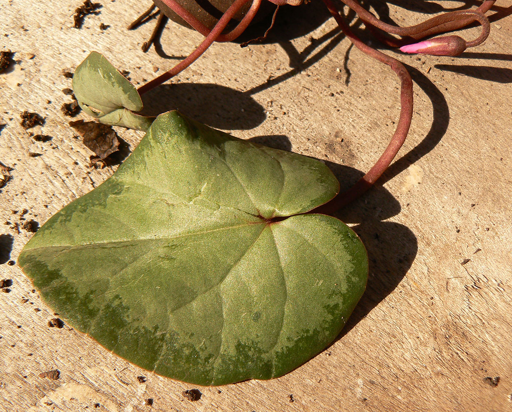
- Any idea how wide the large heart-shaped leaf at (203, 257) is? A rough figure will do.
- 0.07 meters
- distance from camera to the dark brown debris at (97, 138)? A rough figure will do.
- 0.11 meters
